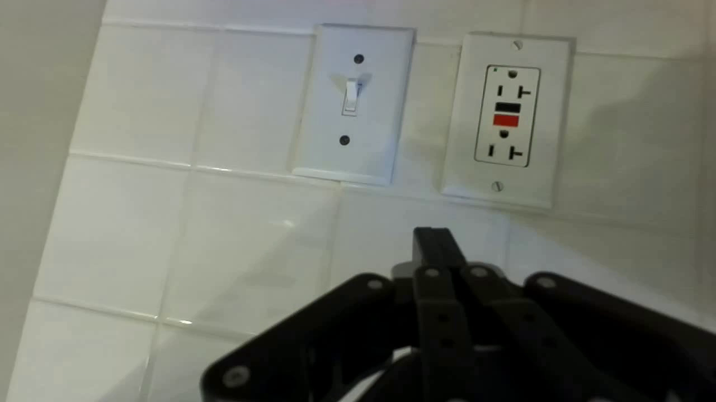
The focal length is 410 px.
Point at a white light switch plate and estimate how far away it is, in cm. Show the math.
Position in the image: (353, 159)
Edges: (341, 180), (365, 26)
Size in pixels = √((365 - 341)² + (180 - 26)²) = 156 px
Real size ≈ 11.3 cm
Distance from the camera = focal length · real size / size in pixels = 410 · 11.3 / 156 = 29.7 cm
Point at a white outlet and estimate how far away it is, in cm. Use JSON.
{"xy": [503, 120], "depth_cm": 26.5}
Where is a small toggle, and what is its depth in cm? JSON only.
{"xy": [352, 95], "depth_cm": 28.3}
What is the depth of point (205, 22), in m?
0.317
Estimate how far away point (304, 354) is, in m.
0.092
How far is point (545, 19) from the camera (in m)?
0.274
